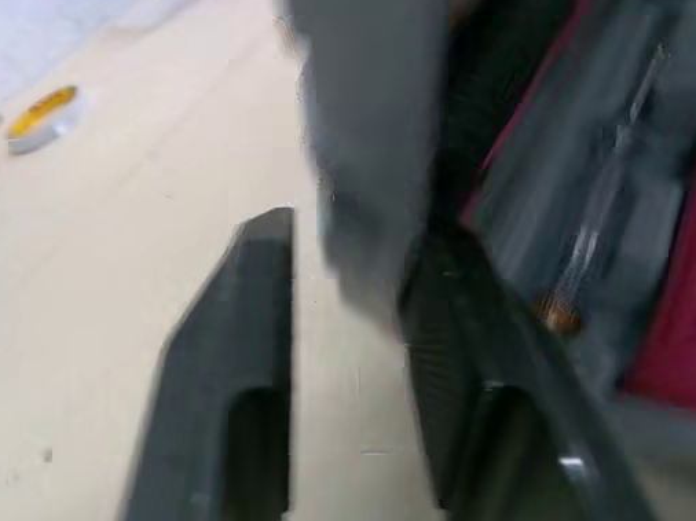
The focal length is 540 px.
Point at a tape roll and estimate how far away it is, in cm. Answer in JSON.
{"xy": [48, 118], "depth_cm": 49.3}
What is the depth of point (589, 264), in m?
0.130
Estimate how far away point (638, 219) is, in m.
0.132
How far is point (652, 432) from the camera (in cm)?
10.1
